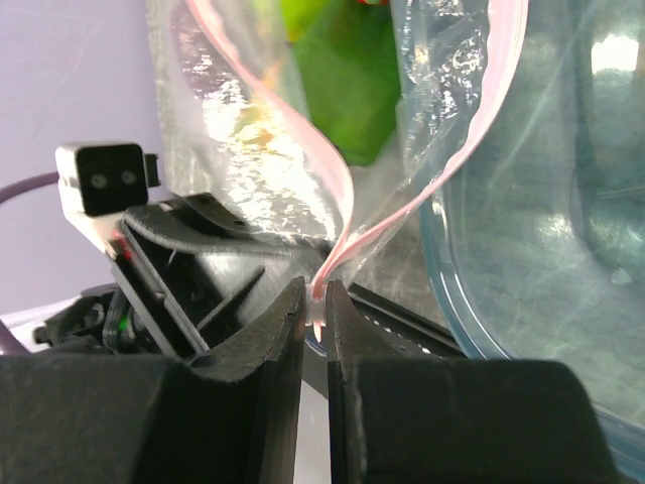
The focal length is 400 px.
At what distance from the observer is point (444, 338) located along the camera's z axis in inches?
11.16

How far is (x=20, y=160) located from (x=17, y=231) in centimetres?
11.0

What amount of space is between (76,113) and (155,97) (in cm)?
12.6

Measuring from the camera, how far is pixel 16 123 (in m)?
0.573

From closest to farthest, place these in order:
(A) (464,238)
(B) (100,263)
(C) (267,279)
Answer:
(C) (267,279), (A) (464,238), (B) (100,263)

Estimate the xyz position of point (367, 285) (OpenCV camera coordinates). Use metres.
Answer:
(0.031, 0.039, 0.336)

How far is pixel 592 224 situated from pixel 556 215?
1.7cm

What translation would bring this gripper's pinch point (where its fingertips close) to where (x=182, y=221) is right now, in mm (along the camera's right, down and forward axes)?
(-74, -28, 63)

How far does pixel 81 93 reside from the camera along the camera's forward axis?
610 millimetres

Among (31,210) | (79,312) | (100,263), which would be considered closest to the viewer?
(79,312)

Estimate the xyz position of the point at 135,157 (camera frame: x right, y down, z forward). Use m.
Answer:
(-0.122, -0.051, 0.246)

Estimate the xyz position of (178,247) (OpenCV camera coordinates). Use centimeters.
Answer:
(-7.3, 0.4, 19.1)

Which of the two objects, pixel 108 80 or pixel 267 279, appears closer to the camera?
pixel 267 279

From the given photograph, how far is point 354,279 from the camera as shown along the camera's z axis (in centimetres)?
34.7

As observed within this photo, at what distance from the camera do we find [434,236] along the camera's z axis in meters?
0.272

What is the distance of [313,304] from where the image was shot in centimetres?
13.0

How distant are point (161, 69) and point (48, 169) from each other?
237 mm

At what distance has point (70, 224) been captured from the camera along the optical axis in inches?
25.56

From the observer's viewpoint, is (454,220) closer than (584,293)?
No

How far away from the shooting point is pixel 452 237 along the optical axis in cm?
26.1

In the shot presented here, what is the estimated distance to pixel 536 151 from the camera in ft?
0.688

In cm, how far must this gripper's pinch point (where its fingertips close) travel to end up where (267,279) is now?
3.3

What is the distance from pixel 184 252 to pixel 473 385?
0.625ft

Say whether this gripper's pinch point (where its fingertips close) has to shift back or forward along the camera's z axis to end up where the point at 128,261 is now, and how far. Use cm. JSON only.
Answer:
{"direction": "forward", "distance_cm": 6.2}

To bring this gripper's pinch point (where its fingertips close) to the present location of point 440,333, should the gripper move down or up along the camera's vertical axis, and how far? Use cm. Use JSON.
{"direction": "down", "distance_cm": 4.9}

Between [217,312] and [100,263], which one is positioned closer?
[217,312]

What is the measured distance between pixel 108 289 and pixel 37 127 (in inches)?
17.39
